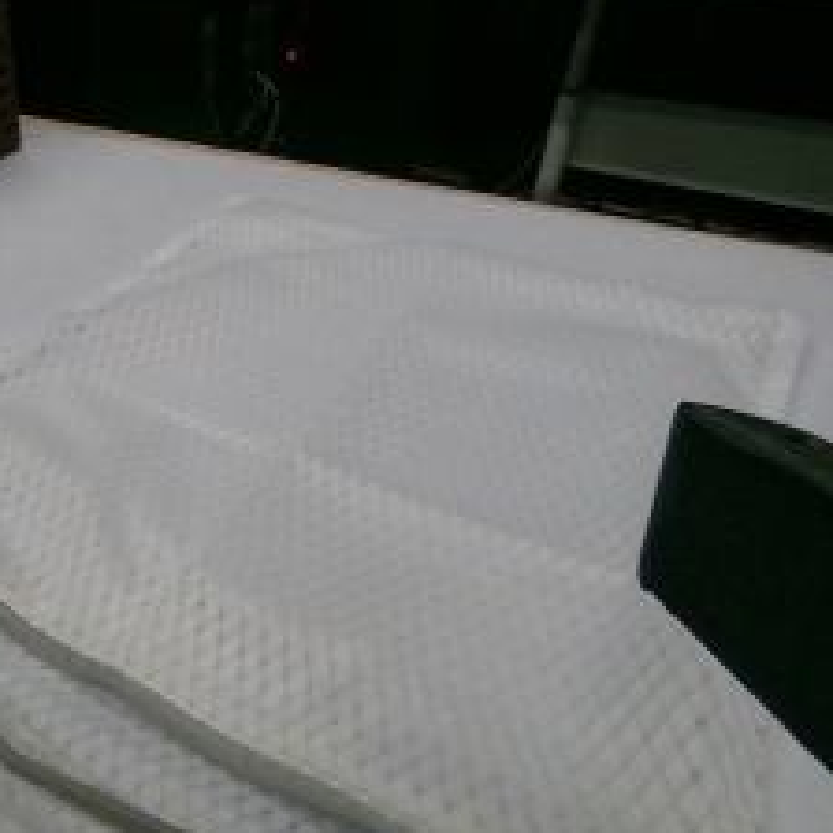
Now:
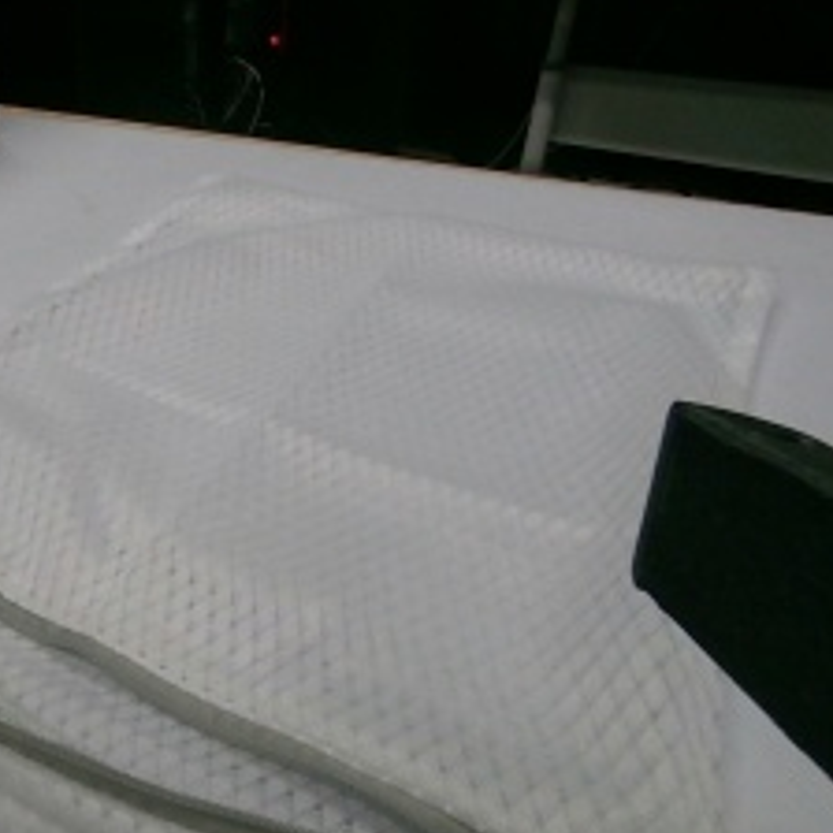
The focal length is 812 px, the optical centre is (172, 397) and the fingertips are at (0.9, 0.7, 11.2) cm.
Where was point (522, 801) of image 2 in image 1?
out of view
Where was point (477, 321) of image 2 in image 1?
[506, 356]
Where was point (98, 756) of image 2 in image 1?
[130, 799]
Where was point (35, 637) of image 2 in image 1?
[61, 668]
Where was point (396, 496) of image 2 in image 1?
[426, 534]
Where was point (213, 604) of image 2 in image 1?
[243, 640]
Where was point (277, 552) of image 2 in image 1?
[307, 588]
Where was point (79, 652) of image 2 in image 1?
[107, 685]
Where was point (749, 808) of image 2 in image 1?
out of view
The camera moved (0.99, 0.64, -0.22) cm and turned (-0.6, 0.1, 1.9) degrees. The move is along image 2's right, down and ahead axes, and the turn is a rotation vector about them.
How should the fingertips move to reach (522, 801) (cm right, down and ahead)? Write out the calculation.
Same point in image 1: out of view, so can't triangulate
Depth by eye ≈ 17.7 cm
Right of the camera = (x − centre x) × depth / focal length = (522 − 172) × 17.7 / 812 = 7.6 cm
Down from the camera = (y − centre y) × depth / focal length = (801 − 397) × 17.7 / 812 = 8.8 cm
From the fingertips = (right, down, depth) − fingertips = (7.6, 8.8, 17.7) − (0.9, 0.7, 11.2) = (6.7, 8.1, 6.5) cm
Is that point where the fingertips would close? no
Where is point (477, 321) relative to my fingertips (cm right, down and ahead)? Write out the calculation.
Same point in image 1: (506, 356)
Lens distortion: small
Without the rotation = (506, 356) rotated by (0.6, -0.1, -1.9) degrees = (503, 336)
Disparity in x = 503 − 477 = 26 px
Pixels from centre = 503 − 172 = 331 px
Depth = (focal length × move right − pixels from centre × move ahead) / disparity = (812 × 0.99 − 331 × (-0.22)) / 26 = (803.88 − (-72.82)) / 26 = 876.7 / 26 = 33.7 cm
Right of the camera = (x − centre x) × depth / focal length = (477 − 172) × 33.7 / 812 = 12.7 cm
Down from the camera = (y − centre y) × depth / focal length = (321 − 397) × 33.7 / 812 = -3.2 cm
From the fingertips = (right, down, depth) − fingertips = (12.7, -3.2, 33.7) − (0.9, 0.7, 11.2) = (11.8, -3.9, 22.5) cm
Is that point where the fingertips would close? no
